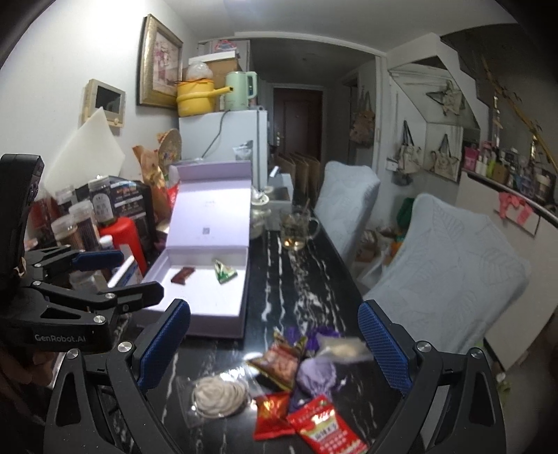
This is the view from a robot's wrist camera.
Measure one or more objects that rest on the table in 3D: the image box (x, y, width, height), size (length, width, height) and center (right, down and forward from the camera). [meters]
- purple wrapped candy: [296, 358, 41, 42], [0.061, 0.054, 0.035], [0.054, 0.217, 0.250] m
- brown snack packet: [247, 331, 60, 59], [0.068, 0.067, 0.054], [-0.003, 0.198, 0.268] m

